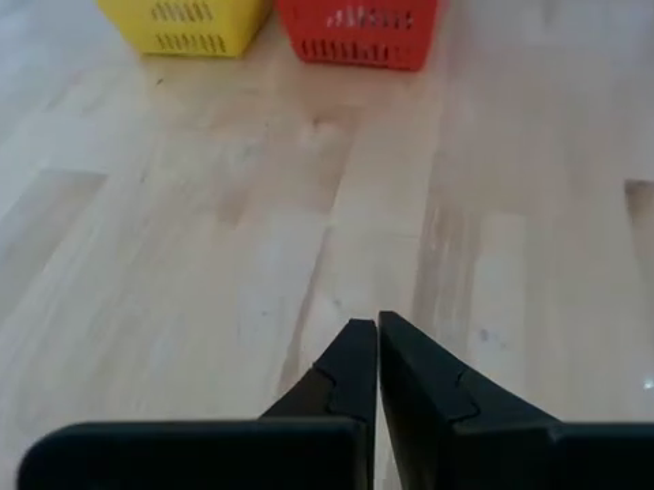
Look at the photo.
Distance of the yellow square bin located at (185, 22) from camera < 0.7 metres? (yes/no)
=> yes
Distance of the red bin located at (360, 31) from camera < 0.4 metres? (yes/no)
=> yes
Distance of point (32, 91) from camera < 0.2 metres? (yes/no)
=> no
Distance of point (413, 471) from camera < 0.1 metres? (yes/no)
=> yes
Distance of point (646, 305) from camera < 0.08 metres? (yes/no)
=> no
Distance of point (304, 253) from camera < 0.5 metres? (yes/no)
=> yes
